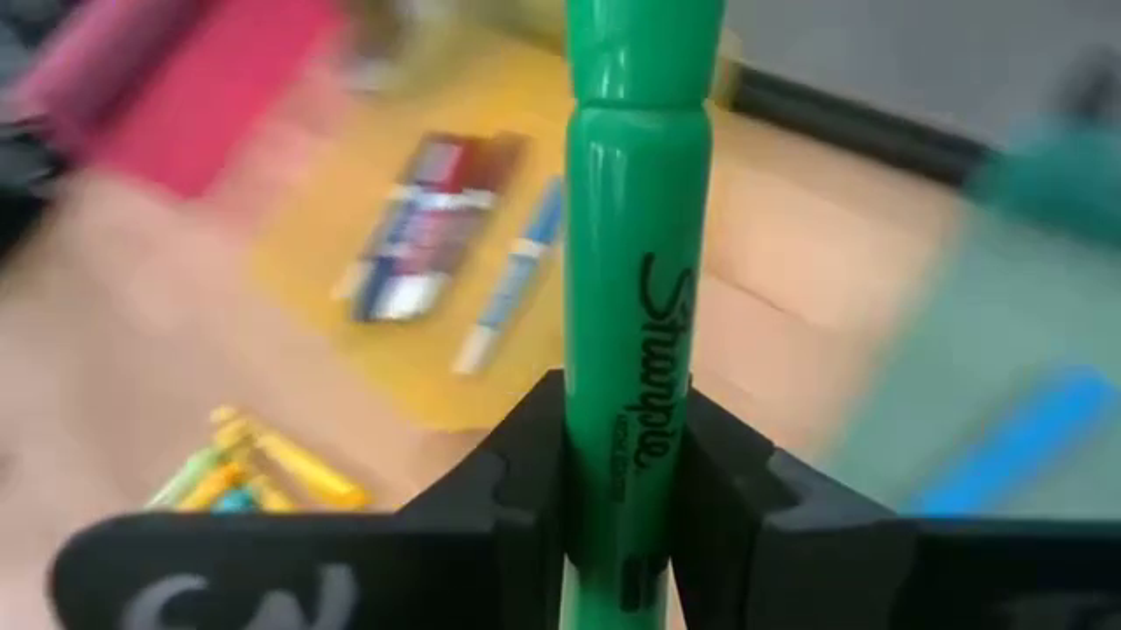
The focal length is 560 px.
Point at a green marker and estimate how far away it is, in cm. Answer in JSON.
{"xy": [640, 41], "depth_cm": 5.4}
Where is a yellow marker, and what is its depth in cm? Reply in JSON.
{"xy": [223, 478], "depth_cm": 34.6}
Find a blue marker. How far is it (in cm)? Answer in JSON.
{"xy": [531, 245], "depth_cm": 34.0}
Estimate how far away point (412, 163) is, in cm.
39.4
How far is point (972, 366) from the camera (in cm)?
25.2
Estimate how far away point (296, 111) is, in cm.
46.9
